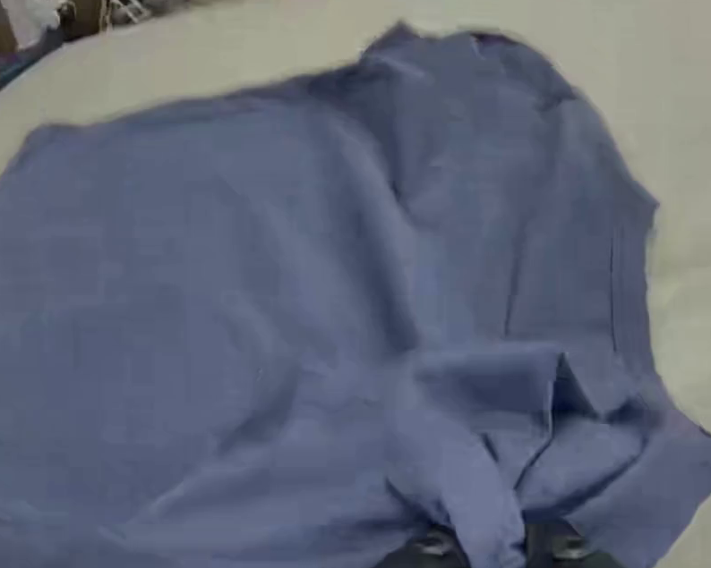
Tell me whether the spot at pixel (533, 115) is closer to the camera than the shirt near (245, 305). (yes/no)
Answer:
no
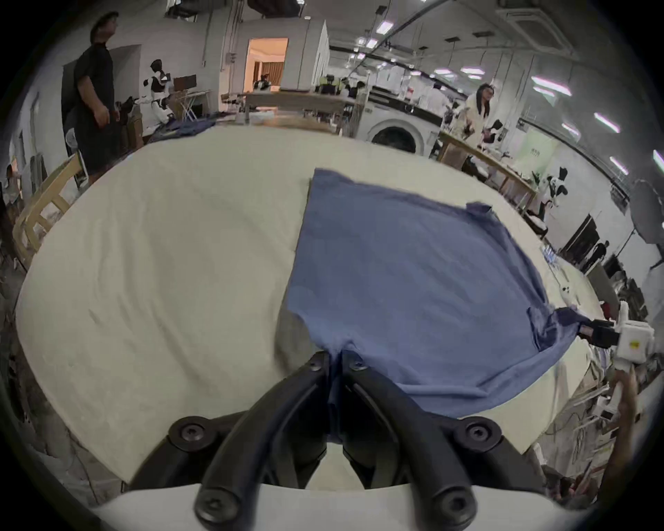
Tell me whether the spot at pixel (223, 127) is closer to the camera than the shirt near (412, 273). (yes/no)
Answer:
no
